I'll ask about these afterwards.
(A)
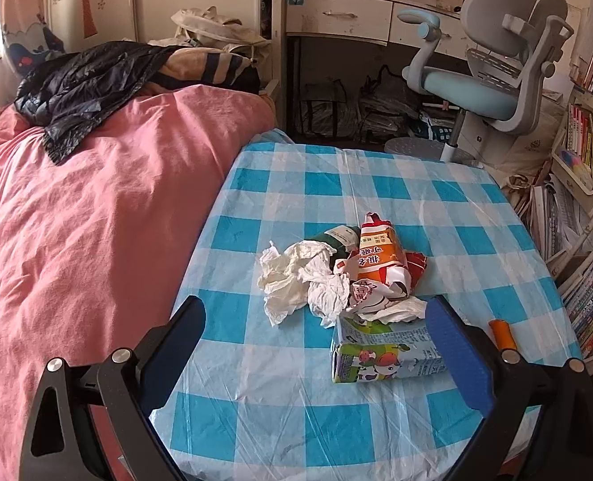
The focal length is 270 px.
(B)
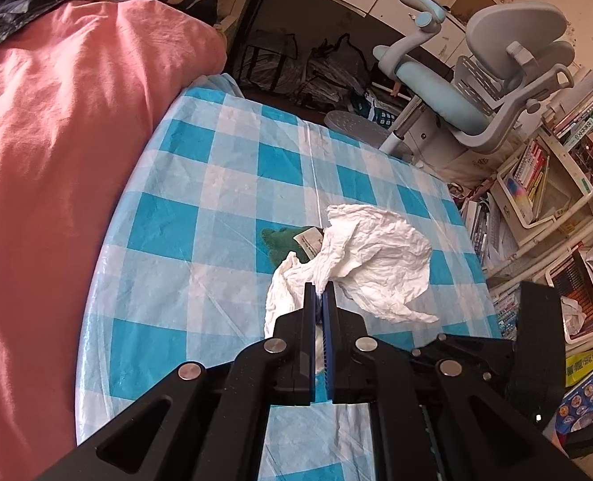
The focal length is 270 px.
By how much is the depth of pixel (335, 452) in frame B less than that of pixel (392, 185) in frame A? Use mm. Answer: 245mm
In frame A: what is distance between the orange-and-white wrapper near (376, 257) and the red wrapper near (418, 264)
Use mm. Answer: 61mm
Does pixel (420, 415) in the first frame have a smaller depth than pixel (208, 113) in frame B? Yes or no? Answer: Yes
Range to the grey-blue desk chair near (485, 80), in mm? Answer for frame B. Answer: 499mm
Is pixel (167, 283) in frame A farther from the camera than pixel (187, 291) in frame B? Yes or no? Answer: Yes
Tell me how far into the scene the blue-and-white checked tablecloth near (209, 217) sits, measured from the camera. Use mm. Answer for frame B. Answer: 235mm
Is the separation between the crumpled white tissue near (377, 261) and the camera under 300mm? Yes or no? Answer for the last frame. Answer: Yes
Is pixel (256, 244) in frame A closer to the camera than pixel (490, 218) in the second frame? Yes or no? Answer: Yes
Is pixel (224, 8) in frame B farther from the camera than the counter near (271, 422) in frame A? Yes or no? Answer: Yes
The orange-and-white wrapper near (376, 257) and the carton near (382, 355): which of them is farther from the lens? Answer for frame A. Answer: The orange-and-white wrapper
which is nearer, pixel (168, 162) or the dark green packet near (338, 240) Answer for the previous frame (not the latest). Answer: The dark green packet near (338, 240)
